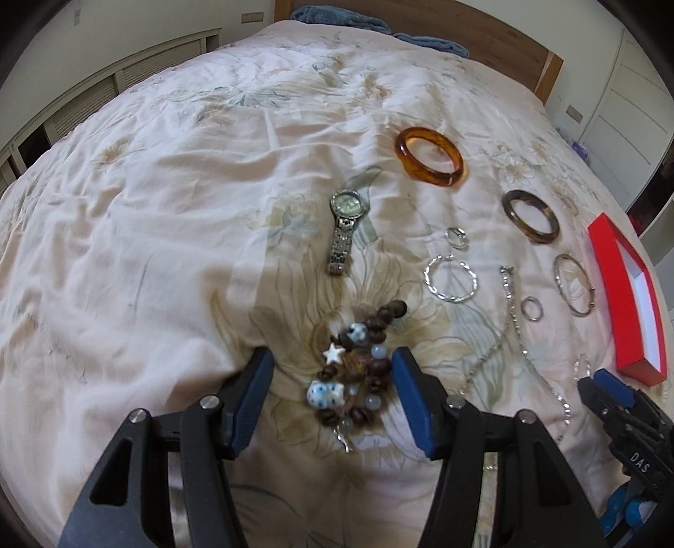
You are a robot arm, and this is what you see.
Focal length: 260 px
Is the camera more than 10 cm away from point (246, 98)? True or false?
true
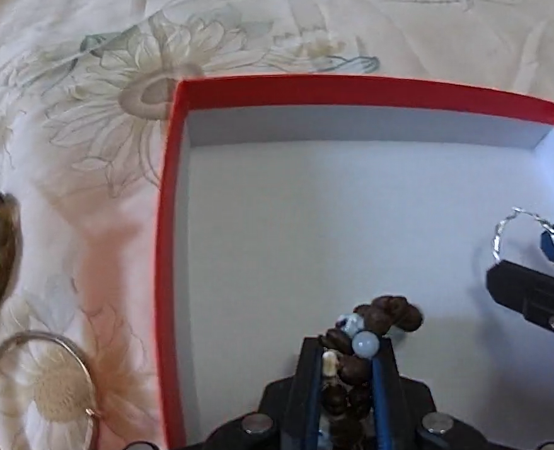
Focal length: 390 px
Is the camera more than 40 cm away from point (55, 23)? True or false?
false
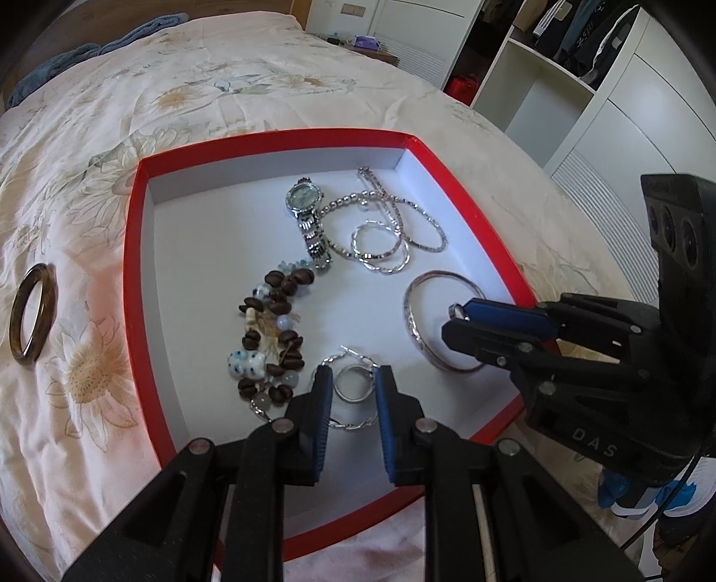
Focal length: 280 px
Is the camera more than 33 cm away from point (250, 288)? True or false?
false
